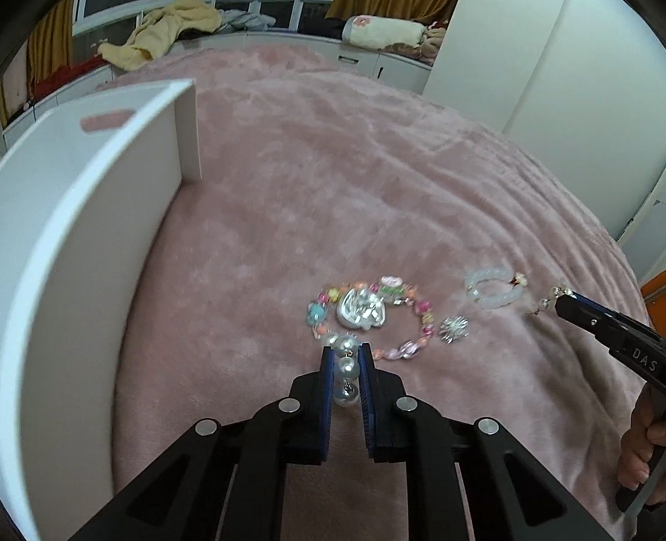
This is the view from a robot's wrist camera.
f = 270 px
Taking the spot at 359,273 as the reference, how far behind it is the spot at 474,177 in depth? (in cm) Reply in plain English. The spot at 474,177 is farther from the camera than the spot at 359,273 by 13 cm.
What's the camera's distance to the spot at 212,380? (in cm) Reply in plain English. The estimated depth of the spot at 212,380 from the camera is 13 cm.
For this image, determine the depth of the spot at 404,440. (in cm) Reply in plain English. The camera sees the spot at 404,440 at a depth of 6 cm.
Which of the spot at 294,493 and the spot at 244,109 is at the front, depth-wise? Reply in plain English. For the spot at 294,493 versus the spot at 244,109, closer to the camera is the spot at 294,493.
Camera distance of the spot at 338,158? (in cm) Reply in plain English. The depth of the spot at 338,158 is 27 cm.
